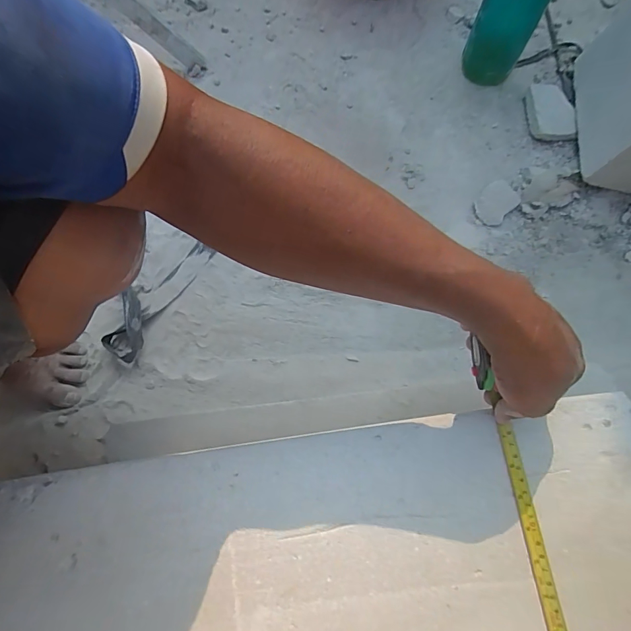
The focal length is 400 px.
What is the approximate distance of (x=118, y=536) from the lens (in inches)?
13.52

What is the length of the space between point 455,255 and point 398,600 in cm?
28.5

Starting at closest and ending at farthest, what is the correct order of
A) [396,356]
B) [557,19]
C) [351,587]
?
1. [351,587]
2. [396,356]
3. [557,19]

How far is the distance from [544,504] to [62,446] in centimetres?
59.5

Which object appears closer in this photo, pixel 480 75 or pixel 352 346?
pixel 352 346

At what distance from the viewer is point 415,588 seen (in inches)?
12.96

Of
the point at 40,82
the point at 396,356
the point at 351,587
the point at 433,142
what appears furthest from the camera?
the point at 433,142

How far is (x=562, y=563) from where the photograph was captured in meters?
0.335

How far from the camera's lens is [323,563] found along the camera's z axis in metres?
0.336

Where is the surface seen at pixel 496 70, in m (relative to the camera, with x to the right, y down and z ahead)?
(0.335, -0.453, 0.732)

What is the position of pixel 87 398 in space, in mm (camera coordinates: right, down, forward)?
(-330, 120, 573)

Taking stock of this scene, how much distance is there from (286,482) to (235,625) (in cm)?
11.7

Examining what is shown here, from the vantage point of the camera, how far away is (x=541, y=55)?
76.1 centimetres

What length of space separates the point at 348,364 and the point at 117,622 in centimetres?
38.0

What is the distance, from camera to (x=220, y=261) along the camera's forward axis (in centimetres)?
63.1

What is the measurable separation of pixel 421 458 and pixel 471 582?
10.4cm

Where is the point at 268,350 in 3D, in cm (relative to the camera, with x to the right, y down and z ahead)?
(-6.9, 5.3, 59.1)

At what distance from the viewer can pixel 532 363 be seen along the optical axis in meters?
0.262

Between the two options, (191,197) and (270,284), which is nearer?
(191,197)

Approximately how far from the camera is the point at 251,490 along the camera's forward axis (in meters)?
0.352

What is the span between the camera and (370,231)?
24.0 cm

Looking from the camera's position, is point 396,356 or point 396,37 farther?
point 396,37

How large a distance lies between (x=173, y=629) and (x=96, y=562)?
8.6 cm
